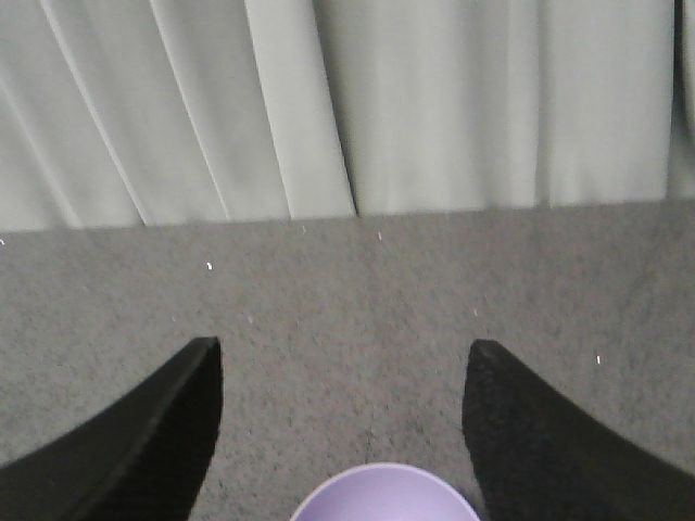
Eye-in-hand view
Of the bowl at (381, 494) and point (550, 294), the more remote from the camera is point (550, 294).
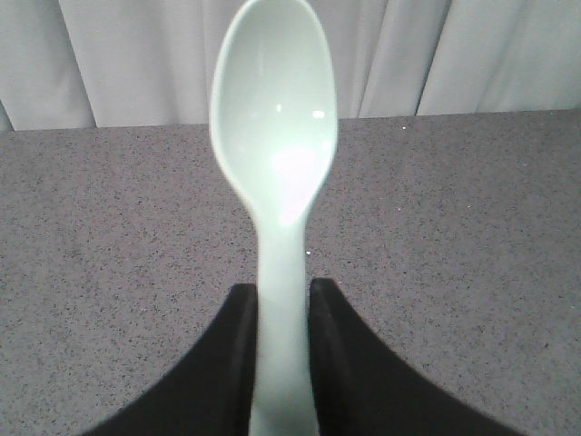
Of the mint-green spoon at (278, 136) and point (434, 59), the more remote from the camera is point (434, 59).
